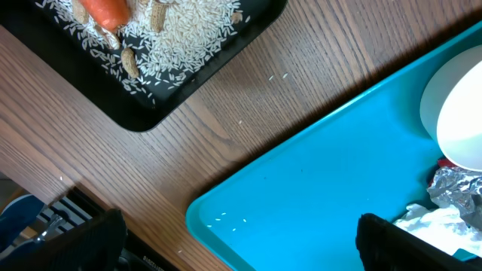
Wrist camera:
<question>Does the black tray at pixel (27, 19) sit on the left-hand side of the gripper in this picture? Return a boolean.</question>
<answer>True</answer>
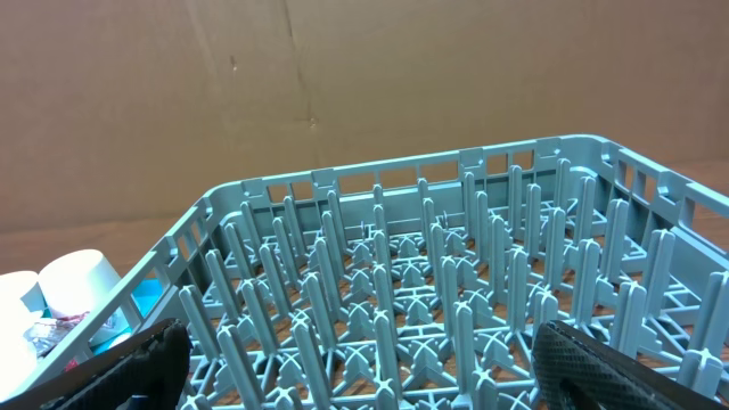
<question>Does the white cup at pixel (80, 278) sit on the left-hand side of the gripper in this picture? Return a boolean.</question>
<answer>True</answer>
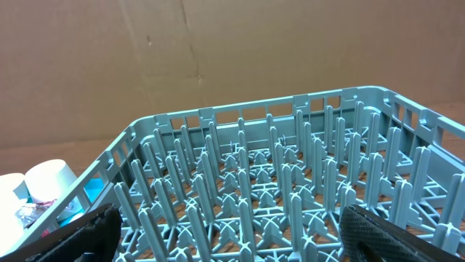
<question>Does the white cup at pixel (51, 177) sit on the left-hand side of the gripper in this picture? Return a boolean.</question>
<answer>True</answer>
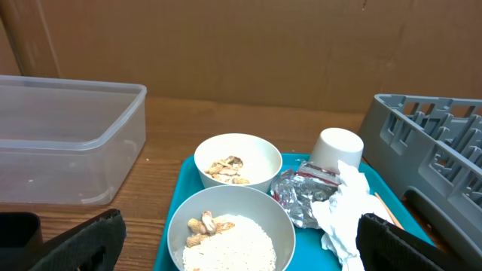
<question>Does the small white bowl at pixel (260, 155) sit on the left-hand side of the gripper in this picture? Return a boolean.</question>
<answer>False</answer>
